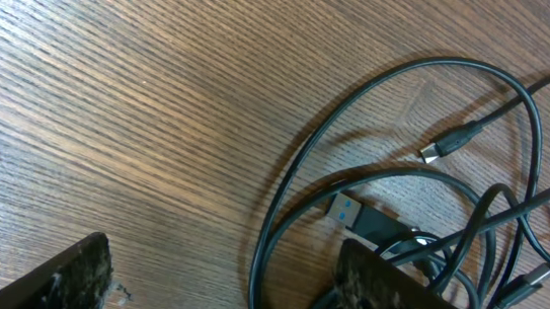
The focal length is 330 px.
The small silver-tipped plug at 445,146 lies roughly 11.8 centimetres from the fingertips.
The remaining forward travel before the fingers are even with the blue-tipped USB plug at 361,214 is 4.6 centimetres.
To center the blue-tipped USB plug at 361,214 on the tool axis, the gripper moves 6.0 centimetres right and 2.4 centimetres down.
